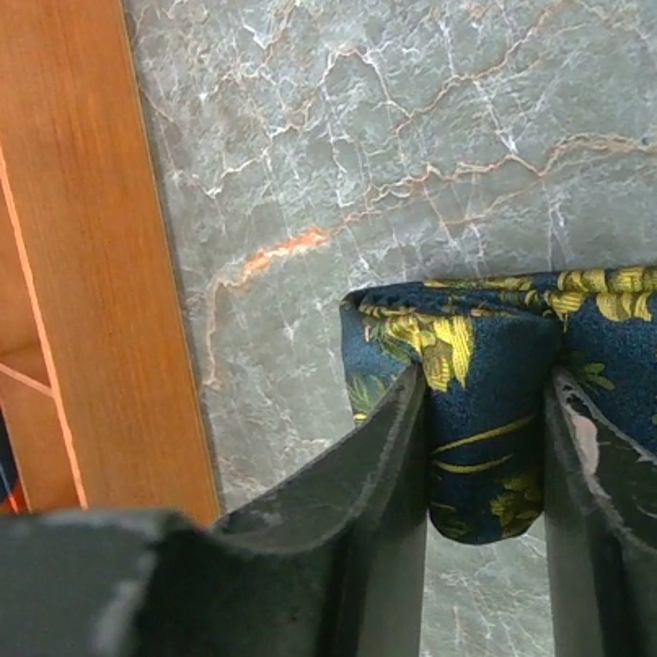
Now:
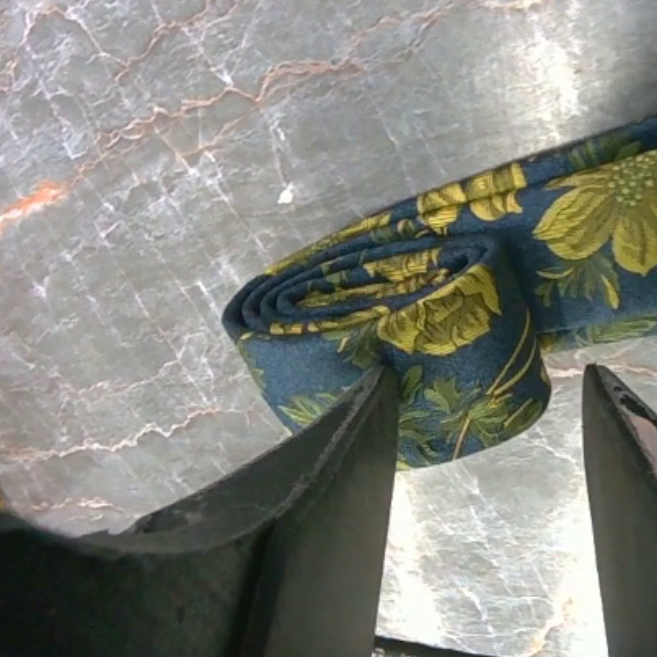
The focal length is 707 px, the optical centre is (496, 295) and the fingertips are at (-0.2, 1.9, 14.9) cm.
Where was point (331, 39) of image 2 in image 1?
[647, 112]
